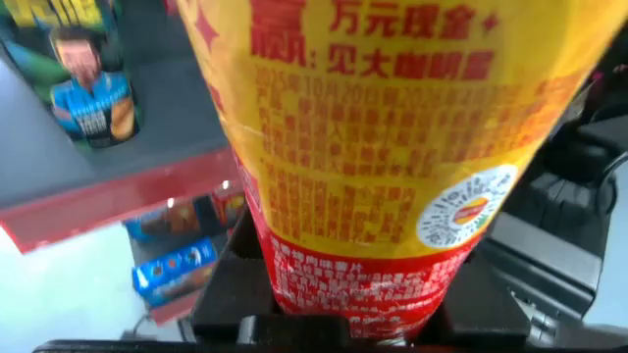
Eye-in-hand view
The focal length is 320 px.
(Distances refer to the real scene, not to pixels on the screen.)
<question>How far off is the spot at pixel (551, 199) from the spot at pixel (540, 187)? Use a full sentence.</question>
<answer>The actual distance between the spot at pixel (540, 187) and the spot at pixel (551, 199) is close to 23 millimetres.</answer>
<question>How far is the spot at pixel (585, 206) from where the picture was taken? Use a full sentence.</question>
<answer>From the lens, the spot at pixel (585, 206) is about 448 millimetres away.</answer>
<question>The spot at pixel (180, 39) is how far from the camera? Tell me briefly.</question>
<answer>The depth of the spot at pixel (180, 39) is 388 millimetres.</answer>
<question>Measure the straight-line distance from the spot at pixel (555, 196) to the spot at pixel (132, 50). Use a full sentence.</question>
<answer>Going straight from the spot at pixel (555, 196) to the spot at pixel (132, 50) covers 590 millimetres.</answer>
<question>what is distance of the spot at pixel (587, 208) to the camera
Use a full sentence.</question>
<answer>The estimated depth of the spot at pixel (587, 208) from the camera is 445 millimetres.</answer>
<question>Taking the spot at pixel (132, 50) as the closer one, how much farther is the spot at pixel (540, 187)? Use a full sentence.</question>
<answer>The depth of the spot at pixel (540, 187) exceeds that of the spot at pixel (132, 50) by 108 millimetres.</answer>
